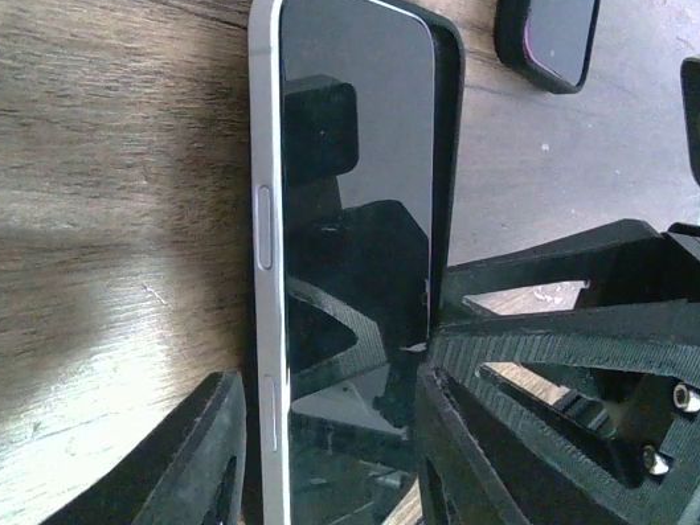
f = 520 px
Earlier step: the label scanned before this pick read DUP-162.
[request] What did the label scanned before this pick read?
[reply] The label read DUP-162.
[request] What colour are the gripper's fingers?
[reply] The gripper's fingers are black.
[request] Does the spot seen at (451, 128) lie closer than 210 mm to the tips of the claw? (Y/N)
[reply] Y
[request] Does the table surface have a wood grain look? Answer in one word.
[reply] Yes
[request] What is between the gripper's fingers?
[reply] A phone-like object with a dark, glossy face is between the gripper's fingers.
